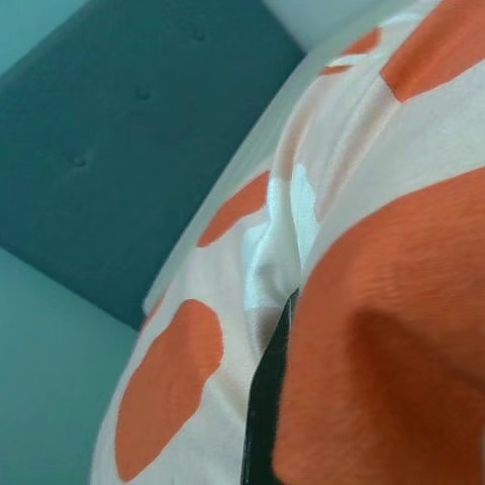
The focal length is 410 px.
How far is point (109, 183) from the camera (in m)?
0.93
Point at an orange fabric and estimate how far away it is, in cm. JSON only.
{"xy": [163, 393], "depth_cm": 11.0}
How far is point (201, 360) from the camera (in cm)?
10.1
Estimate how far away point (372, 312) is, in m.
0.06
